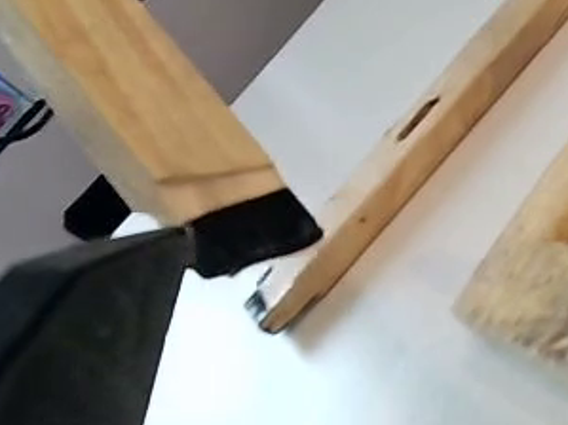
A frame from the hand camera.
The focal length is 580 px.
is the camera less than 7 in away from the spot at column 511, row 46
No.
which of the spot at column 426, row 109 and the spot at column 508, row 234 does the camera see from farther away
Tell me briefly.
The spot at column 426, row 109.
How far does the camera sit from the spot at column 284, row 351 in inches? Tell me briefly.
11.2 in.
